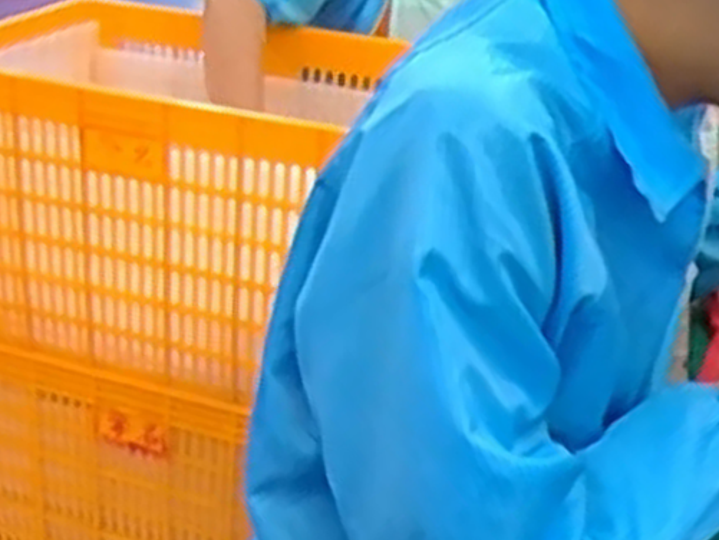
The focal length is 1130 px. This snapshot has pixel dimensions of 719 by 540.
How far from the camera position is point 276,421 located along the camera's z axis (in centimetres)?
77.1

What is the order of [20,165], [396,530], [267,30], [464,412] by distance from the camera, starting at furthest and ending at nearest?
[267,30], [20,165], [396,530], [464,412]

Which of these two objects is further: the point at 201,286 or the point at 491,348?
the point at 201,286

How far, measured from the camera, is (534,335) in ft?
2.195

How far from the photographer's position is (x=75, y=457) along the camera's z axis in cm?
158.7

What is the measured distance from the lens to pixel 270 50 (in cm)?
167.0

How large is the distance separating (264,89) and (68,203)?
0.427 m

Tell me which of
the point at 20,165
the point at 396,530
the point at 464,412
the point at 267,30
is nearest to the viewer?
the point at 464,412

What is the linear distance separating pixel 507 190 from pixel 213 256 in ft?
2.584

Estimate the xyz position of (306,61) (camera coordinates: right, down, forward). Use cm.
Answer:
(-8.0, -30.8, 170.2)

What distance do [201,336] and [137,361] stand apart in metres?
0.104

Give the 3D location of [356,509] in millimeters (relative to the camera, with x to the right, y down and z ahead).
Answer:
(-2, 154, 726)

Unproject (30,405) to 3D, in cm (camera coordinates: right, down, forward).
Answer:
(-46.3, 19.0, 155.9)

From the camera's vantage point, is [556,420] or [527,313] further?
[556,420]

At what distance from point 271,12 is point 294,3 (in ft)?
0.233

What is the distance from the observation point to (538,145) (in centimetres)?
63.6

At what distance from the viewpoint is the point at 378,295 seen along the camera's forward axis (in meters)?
0.670

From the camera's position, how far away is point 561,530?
686 millimetres

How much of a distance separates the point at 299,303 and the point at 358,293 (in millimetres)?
55

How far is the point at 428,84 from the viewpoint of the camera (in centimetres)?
68.3

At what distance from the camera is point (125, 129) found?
1.349 m

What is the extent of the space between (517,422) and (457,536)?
77 mm
